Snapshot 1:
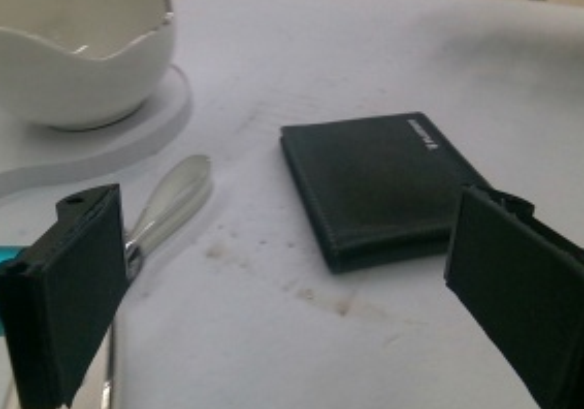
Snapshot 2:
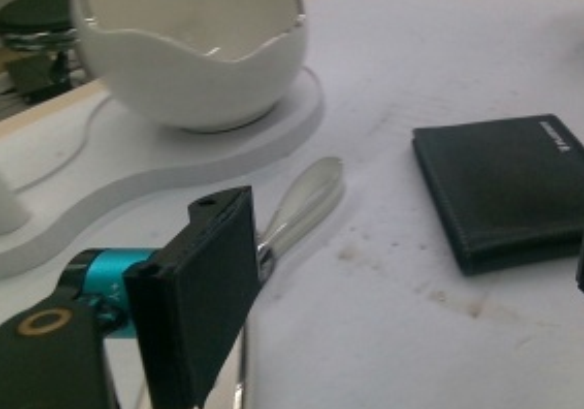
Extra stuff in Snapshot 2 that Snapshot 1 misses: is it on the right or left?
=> left
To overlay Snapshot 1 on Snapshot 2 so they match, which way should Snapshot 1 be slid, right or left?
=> right
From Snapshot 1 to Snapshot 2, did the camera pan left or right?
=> left
